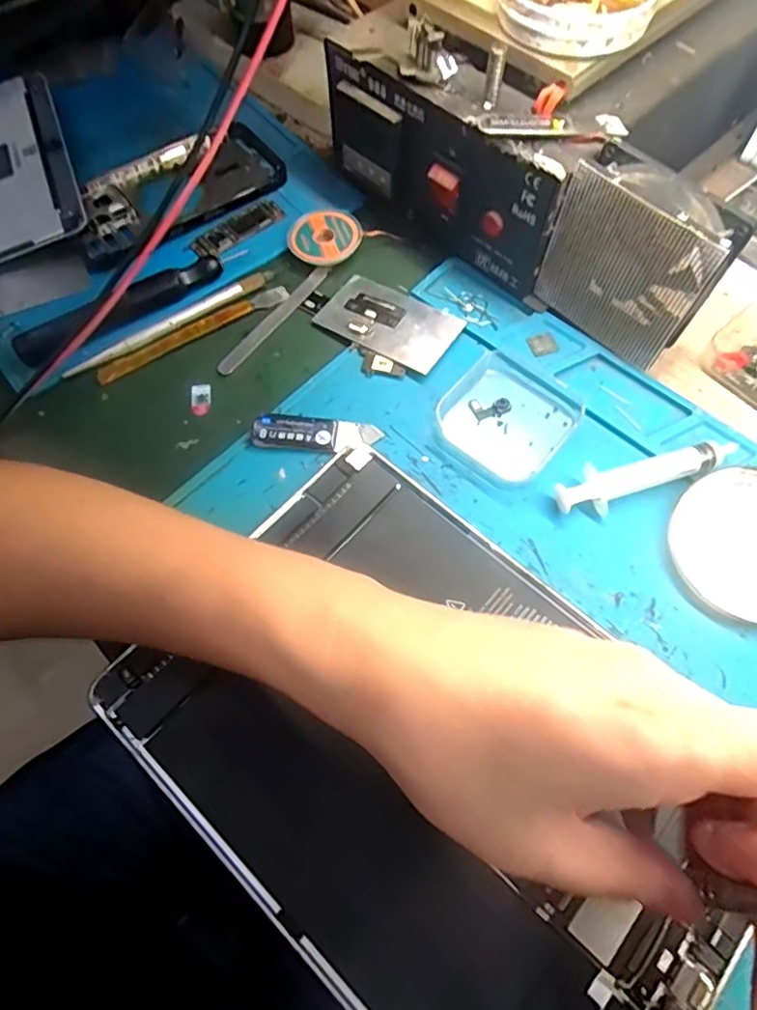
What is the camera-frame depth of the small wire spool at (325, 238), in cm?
35.4
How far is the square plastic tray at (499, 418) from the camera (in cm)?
29.9
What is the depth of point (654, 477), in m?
0.27
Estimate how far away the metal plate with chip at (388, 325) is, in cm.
33.1
